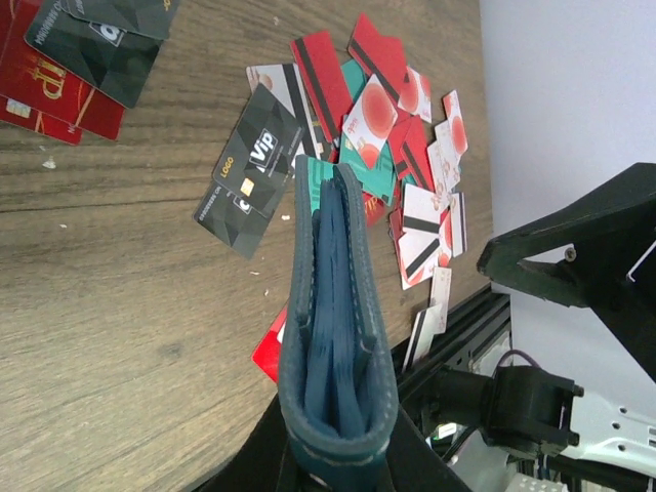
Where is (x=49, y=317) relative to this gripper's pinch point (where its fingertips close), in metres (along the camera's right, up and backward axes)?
(-0.139, 0.002, -0.099)

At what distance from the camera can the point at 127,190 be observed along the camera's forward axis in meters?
0.223

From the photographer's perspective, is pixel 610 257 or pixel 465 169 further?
pixel 465 169

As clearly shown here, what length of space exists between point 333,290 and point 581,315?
0.744m

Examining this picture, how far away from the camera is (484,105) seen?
25.57 inches

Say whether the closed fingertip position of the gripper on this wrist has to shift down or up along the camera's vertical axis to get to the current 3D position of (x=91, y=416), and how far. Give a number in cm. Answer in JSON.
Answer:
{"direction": "down", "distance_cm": 5.3}

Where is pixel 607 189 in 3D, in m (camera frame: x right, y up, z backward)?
(0.103, 0.023, -0.149)

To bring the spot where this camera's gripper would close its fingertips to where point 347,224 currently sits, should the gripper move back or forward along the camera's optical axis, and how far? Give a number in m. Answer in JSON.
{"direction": "back", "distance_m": 0.018}

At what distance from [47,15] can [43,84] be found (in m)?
0.033

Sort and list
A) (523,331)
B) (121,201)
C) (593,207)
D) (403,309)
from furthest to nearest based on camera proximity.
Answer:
(523,331) > (403,309) > (121,201) > (593,207)

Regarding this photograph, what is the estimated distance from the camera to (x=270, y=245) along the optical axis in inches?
11.94

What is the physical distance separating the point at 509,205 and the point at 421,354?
0.359 meters

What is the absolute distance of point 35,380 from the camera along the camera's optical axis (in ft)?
0.624

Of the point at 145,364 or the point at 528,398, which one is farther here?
the point at 528,398

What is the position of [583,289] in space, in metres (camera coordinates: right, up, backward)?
(0.109, -0.017, -0.172)

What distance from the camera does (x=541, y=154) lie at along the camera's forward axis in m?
0.663

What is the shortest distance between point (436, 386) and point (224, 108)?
38.7 centimetres

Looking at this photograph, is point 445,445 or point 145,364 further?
point 445,445

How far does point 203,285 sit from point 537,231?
0.198 m

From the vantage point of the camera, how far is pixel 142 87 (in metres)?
0.227

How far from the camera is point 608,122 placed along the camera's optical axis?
1.971 ft

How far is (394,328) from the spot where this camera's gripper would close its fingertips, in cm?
35.4

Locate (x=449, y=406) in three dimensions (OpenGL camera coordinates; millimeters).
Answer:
(137, -183, -465)

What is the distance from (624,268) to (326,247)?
156 millimetres

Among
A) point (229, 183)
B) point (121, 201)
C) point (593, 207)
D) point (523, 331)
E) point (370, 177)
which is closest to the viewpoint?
point (593, 207)

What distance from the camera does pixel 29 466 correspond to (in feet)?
0.618

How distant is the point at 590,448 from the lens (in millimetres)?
369
